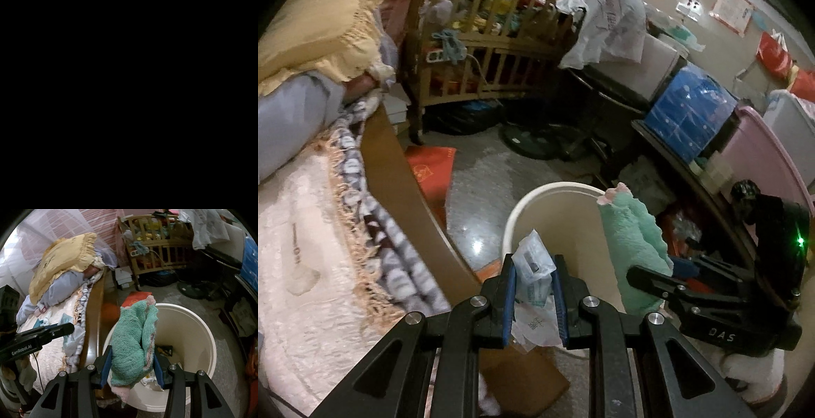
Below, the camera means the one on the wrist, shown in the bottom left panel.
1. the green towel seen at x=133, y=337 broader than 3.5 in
no
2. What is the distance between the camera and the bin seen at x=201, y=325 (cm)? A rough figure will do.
Roughly 20 cm.
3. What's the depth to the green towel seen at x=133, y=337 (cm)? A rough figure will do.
Depth: 11 cm.
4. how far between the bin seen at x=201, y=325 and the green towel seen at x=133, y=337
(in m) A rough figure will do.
The distance is about 0.20 m.
